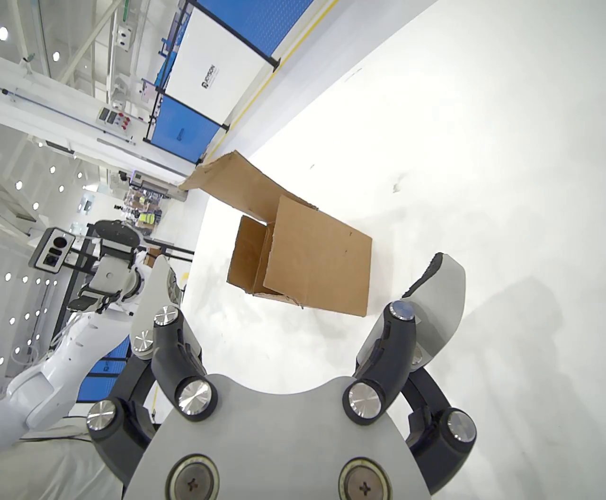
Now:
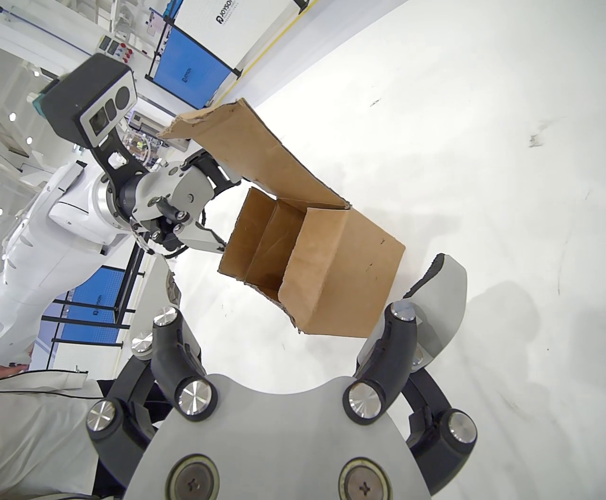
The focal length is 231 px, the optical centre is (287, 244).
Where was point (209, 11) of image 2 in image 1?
[195, 79]
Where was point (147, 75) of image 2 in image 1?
[144, 138]
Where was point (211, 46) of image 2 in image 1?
[200, 107]
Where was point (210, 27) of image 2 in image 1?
[197, 92]
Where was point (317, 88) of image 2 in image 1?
[279, 152]
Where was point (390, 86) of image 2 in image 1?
[322, 152]
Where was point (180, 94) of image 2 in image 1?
[176, 151]
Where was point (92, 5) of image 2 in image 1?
[88, 79]
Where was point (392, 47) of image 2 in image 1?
[322, 123]
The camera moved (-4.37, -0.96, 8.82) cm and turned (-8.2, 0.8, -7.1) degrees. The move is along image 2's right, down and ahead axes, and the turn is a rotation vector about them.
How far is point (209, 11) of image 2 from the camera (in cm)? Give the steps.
In image 1: (195, 79)
Lens distortion: too large to triangulate
Depth ≈ 236.0 cm
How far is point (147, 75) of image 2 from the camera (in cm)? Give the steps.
In image 1: (144, 138)
Lens distortion: small
Corrected for the turn = (144, 138) rotated by (8.2, -0.8, 7.1) degrees = (144, 74)
Shift in x = 144 − 147 = -3 px, too small to triangulate
Depth ≈ 331.2 cm
